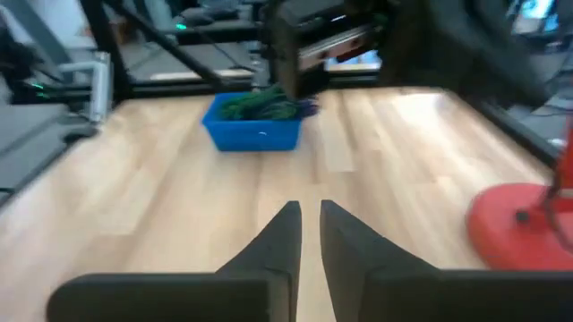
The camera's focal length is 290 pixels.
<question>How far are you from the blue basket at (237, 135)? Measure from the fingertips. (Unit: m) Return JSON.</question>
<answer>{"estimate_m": 0.335}</answer>
